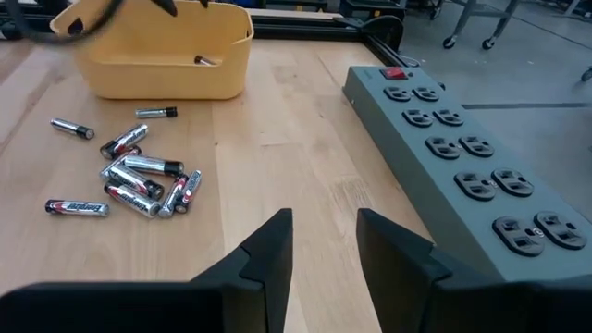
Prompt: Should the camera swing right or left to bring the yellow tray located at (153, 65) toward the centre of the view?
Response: left

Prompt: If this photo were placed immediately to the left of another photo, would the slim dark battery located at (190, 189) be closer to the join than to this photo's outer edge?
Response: no

